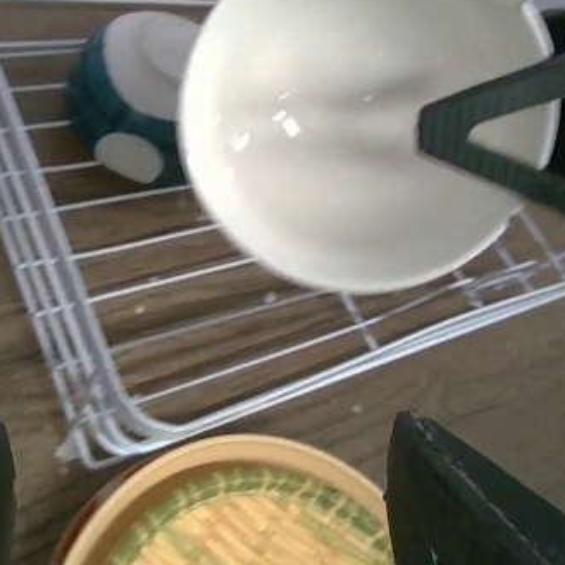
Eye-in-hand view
Q: Which edge of the photo, right or left, is the small teal-and-white dish near <126, 78> farther from?
A: Right.
Q: With pixel columns counted from the left edge, is the dish rack near <173, 338>'s column minus the centre column positive or negative?
A: Negative.
